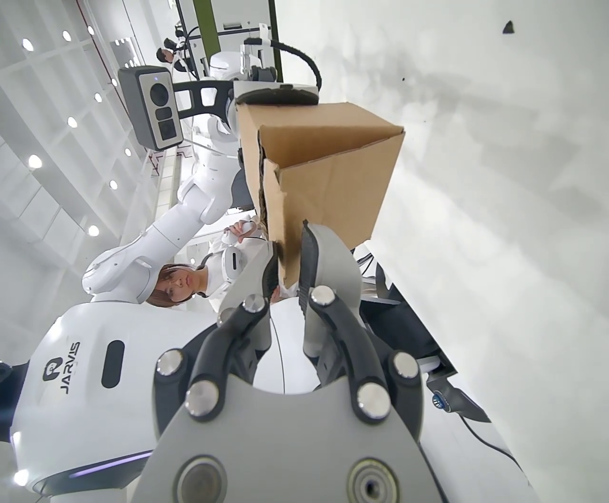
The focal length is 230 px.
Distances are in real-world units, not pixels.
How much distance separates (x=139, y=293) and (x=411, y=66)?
630mm

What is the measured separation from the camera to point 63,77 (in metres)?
4.10

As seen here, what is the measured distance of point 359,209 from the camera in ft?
0.47

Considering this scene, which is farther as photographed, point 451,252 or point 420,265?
point 420,265

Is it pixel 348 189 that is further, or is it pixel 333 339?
pixel 348 189

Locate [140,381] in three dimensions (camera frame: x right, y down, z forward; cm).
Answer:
(-23.4, 20.9, 32.1)

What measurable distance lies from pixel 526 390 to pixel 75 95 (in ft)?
23.61

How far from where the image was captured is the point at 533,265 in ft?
0.48

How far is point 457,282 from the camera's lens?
22.2 cm

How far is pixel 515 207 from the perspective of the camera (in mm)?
149

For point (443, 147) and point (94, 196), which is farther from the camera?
point (94, 196)

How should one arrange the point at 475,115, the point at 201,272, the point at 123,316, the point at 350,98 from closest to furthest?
the point at 475,115 < the point at 350,98 < the point at 123,316 < the point at 201,272

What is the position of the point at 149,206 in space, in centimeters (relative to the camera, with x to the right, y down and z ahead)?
(-380.6, -89.8, 570.3)

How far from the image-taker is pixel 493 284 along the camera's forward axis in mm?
181

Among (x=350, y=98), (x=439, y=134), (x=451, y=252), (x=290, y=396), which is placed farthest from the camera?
(x=350, y=98)

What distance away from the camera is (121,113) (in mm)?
5632

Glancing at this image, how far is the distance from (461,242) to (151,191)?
7.14 meters

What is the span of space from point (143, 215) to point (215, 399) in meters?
6.64

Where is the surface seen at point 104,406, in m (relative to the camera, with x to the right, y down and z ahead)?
(-0.262, 0.224, 0.283)

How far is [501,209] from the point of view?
0.523 ft

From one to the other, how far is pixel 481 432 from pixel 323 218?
5.188ft

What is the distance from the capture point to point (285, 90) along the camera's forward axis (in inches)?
5.75

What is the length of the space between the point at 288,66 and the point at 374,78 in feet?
1.12
